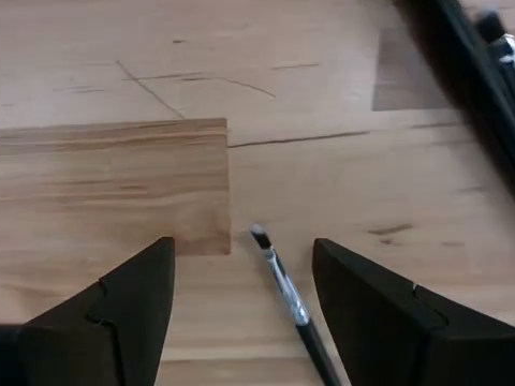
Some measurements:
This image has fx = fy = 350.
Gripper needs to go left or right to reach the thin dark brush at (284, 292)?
right

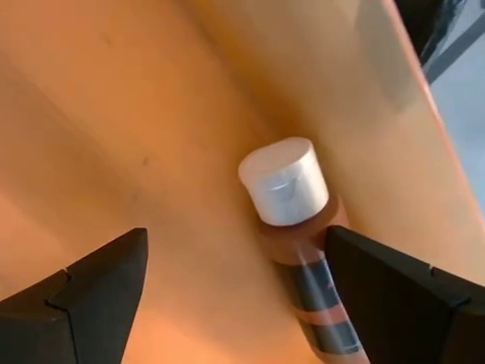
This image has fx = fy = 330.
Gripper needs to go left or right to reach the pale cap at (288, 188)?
right

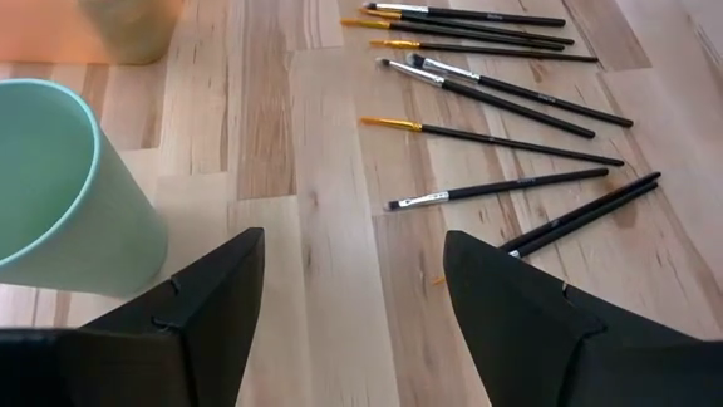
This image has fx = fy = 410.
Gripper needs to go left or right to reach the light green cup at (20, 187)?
left

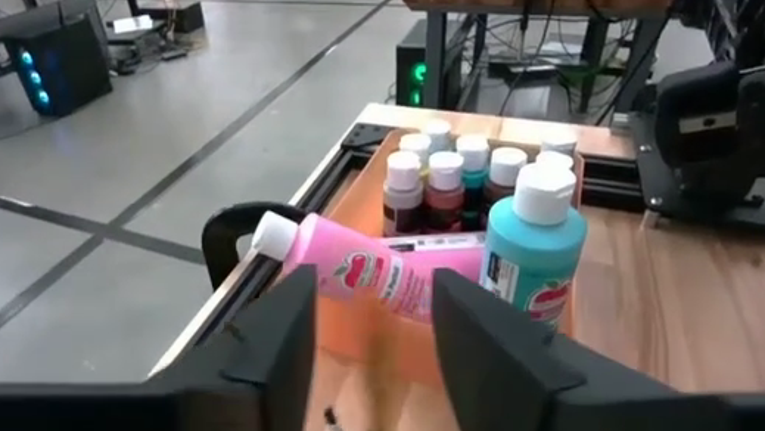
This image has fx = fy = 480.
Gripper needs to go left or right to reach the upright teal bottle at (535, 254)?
right

